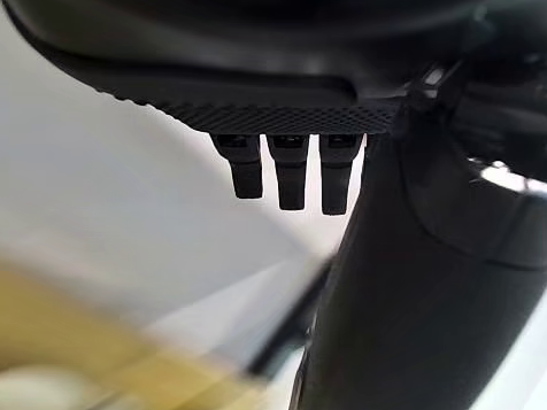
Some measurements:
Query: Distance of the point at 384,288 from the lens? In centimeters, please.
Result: Approximately 6.4 cm
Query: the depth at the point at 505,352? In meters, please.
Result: Approximately 0.061 m
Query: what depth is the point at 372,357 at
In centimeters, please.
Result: Approximately 7.1 cm
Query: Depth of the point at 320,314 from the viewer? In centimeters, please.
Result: Approximately 8.5 cm
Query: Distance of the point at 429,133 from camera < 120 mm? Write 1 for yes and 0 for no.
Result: 1
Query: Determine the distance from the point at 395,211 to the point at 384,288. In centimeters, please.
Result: Approximately 1.6 cm
